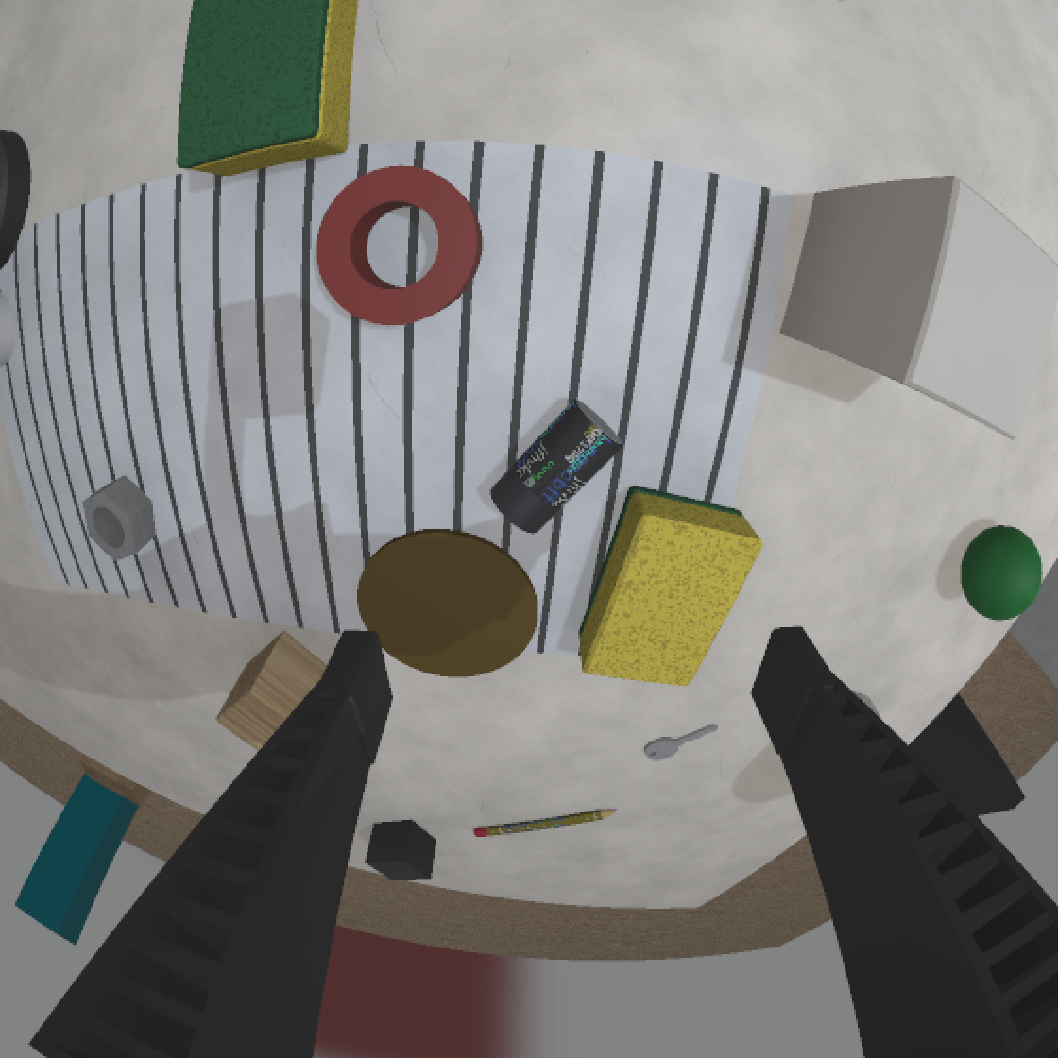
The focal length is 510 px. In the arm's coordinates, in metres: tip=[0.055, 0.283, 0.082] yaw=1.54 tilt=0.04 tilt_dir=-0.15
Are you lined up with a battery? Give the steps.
Battery: pixel (554, 467)
Going straight down, the gripper lands at: (559, 478)
Error right in the picture ≈ -0.002 m
Error up in the picture ≈ 0.004 m
Picture right, in the arm's axes = (cos(yaw), sin(yaw)) = (cos(1.54), sin(1.54)) = (0.031, 1.000)
Picture up, in the arm's axes = (-sin(yaw), cos(yaw)) = (-1.000, 0.031)
Move = error right · picture right + error up · picture up = -0.002 · (0.031, 1.000) + 0.004 · (-1.000, 0.031) = (-0.004, -0.002) m
Goal = tip + move = (0.055, 0.283) + (-0.004, -0.002) = (0.051, 0.281) m
Distance to move = √((-0.004)² + (-0.002)²) = 0.004 m
Lined up (within 0.02 m)? 0.004 < 0.02, so yes
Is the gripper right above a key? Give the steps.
Key: pixel (671, 745)
Going straight down, the gripper lands at: (559, 478)
Error right in the picture ≈ 0.081 m
Error up in the picture ≈ -0.196 m
Picture right, in the arm's axes = (cos(yaw), sin(yaw)) = (cos(1.54), sin(1.54)) = (0.031, 1.000)
Picture up, in the arm's axes = (-sin(yaw), cos(yaw)) = (-1.000, 0.031)
Move = error right · picture right + error up · picture up = 0.081 · (0.031, 1.000) + (-0.196) · (-1.000, 0.031) = (0.199, 0.075) m
Goal = tip + move = (0.055, 0.283) + (0.199, 0.075) = (0.254, 0.358) m
Distance to move = √(0.199² + 0.075²) = 0.213 m
Lined up (within 0.02 m)? 0.213 ≥ 0.02, so no
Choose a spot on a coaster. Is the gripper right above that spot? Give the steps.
Coaster: pixel (448, 603)
Going straight down, the gripper lands at: (559, 478)
Error right in the picture ≈ -0.051 m
Error up in the picture ≈ -0.076 m
Picture right, in the arm's axes = (cos(yaw), sin(yaw)) = (cos(1.54), sin(1.54)) = (0.031, 1.000)
Picture up, in the arm's axes = (-sin(yaw), cos(yaw)) = (-1.000, 0.031)
Move = error right · picture right + error up · picture up = -0.051 · (0.031, 1.000) + (-0.076) · (-1.000, 0.031) = (0.074, -0.053) m
Goal = tip + move = (0.055, 0.283) + (0.074, -0.053) = (0.129, 0.230) m
Distance to move = √(0.074² + (-0.053)²) = 0.091 m
Lined up (within 0.02 m)? 0.091 ≥ 0.02, so no
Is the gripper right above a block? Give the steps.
Block: pixel (926, 293)
Going straight down, the gripper lands at: (559, 478)
Error right in the picture ≈ 0.095 m
Error up in the picture ≈ 0.083 m
Picture right, in the arm's axes = (cos(yaw), sin(yaw)) = (cos(1.54), sin(1.54)) = (0.031, 1.000)
Picture up, in the arm's axes = (-sin(yaw), cos(yaw)) = (-1.000, 0.031)
Move = error right · picture right + error up · picture up = 0.095 · (0.031, 1.000) + 0.083 · (-1.000, 0.031) = (-0.080, 0.098) m
Goal = tip + move = (0.055, 0.283) + (-0.080, 0.098) = (-0.025, 0.381) m
Distance to move = √((-0.080)² + 0.098²) = 0.127 m
Lined up (within 0.02 m)? 0.127 ≥ 0.02, so no
